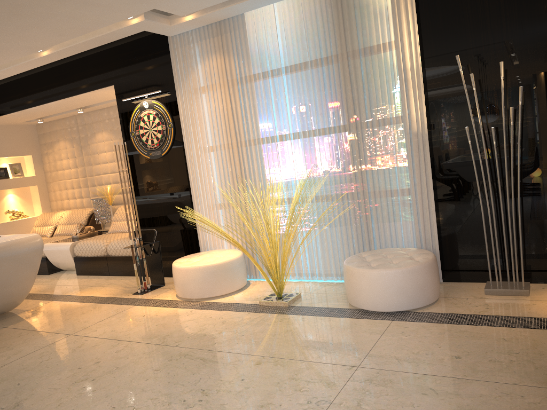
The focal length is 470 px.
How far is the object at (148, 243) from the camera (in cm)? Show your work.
Edge pixels: (145, 228), (151, 255)
Actual size: about 30.0 cm
Apparent size = sqrt((151 - 145)^2 + (255 - 228)^2) = 28 px
Distance = focal length * actual size / apparent size = 470 * 30.0 / 28 = 503.6 cm
